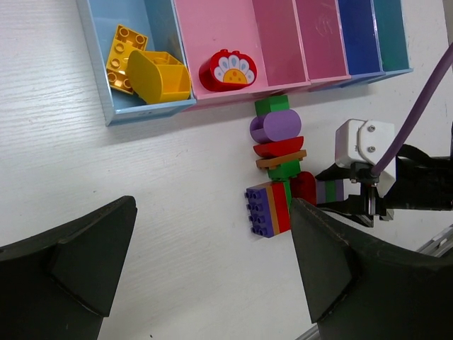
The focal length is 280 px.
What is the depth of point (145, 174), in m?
0.311
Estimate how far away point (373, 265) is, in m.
0.067
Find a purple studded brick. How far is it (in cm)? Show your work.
Position in the image: (280, 125)
Edge pixels: (251, 132), (300, 121)
Apparent size = √((300 - 251)² + (132 - 121)²) = 50 px
Physical size ≈ 6.8 cm
Distance = focal length · physical size / apparent size = 280 · 6.8 / 50 = 38.1 cm
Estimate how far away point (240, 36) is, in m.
0.364
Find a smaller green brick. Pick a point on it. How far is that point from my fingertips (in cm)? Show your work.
Where the fingertips would meet: at (211, 204), depth ≈ 14.9 cm
Smaller green brick: at (277, 103), depth ≈ 35.9 cm
Forward = object depth - fingertip depth = 35.9 - 14.9 = 21.0 cm
Right of the fingertips ≈ 7.8 cm
Down from the fingertips ≈ -10.7 cm
Total distance = √(forward² + right² + down²) = √(21.0² + 7.8² + (-10.7)²) = 24.8 cm
